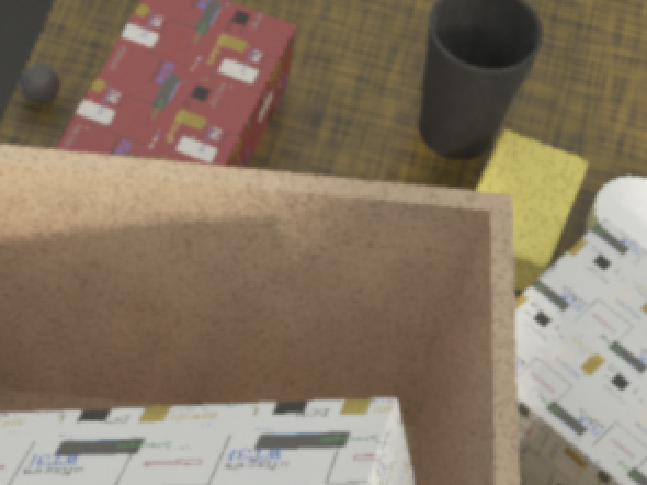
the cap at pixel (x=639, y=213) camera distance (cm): 107
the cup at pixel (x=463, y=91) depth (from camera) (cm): 104
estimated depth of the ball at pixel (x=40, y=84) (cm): 107
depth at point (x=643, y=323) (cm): 96
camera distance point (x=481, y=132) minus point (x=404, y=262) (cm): 23
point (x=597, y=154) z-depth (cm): 112
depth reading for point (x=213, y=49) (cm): 106
